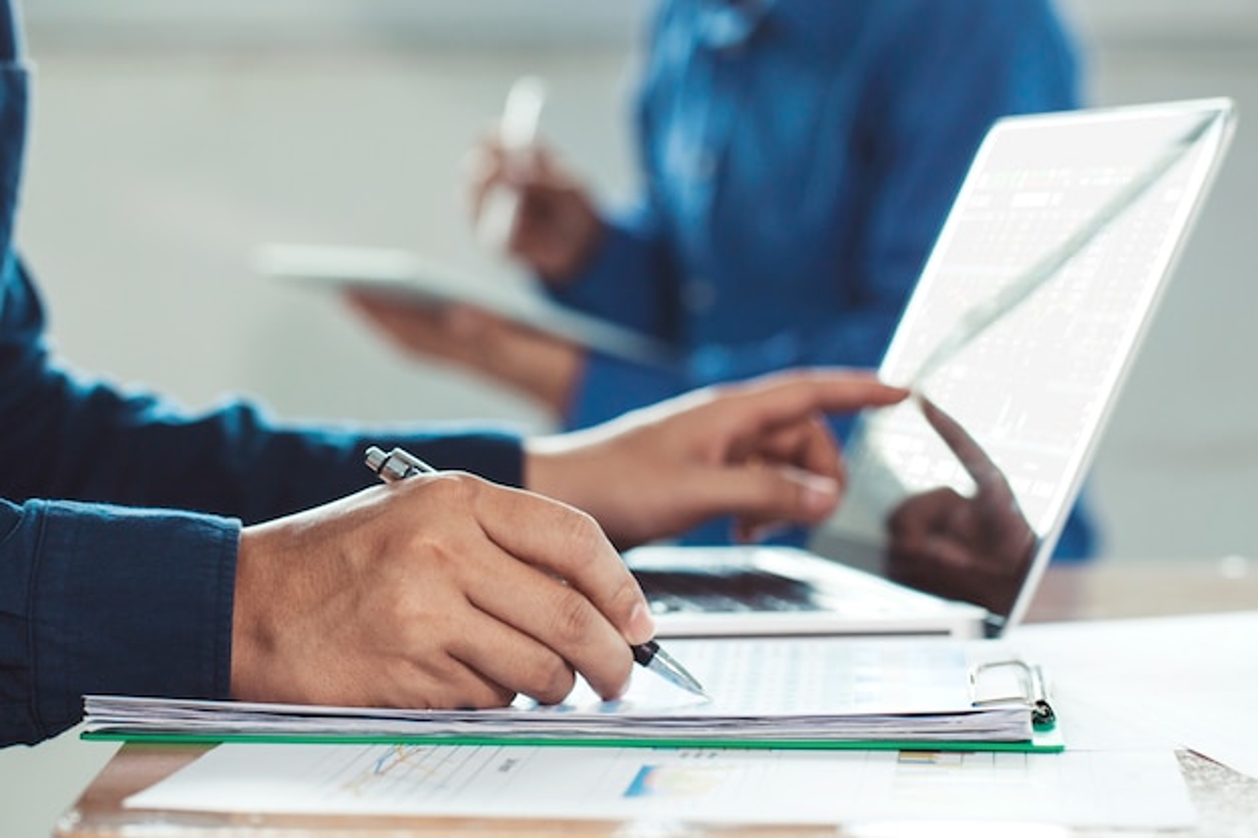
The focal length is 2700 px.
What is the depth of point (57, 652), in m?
0.784
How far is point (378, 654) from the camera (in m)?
0.767
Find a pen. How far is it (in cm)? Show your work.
Pixel: (640, 652)
Opposite edges: (374, 447), (704, 696)
Size in pixels = sqrt((704 - 374)**2 + (696 - 447)**2) = 413 px
Physical size ~ 12.4 cm
Distance = focal length * physical size / size in pixels = 2700 * 12.4 / 413 = 81.1 cm
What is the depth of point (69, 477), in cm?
111.1
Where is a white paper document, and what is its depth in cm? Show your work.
Pixel: (688, 784)
Opposite edges: (141, 792), (1186, 792)
Size in pixels = 1186 - 141 = 1045 px
Physical size ~ 27.4 cm
Distance = focal length * physical size / size in pixels = 2700 * 27.4 / 1045 = 70.8 cm
